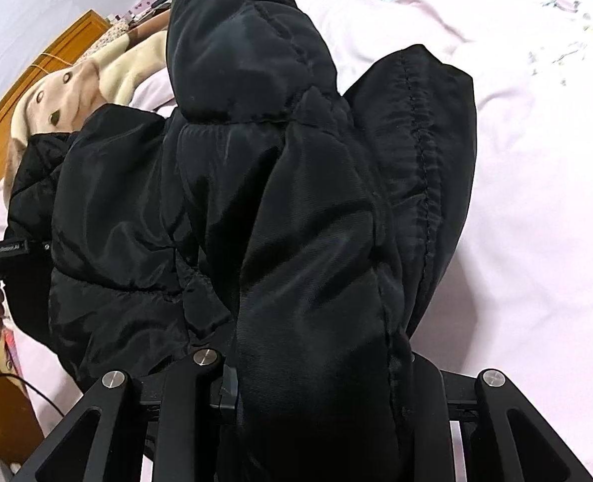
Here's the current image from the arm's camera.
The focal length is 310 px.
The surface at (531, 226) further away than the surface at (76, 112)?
no
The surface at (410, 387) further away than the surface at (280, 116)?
no
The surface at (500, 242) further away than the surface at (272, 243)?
yes
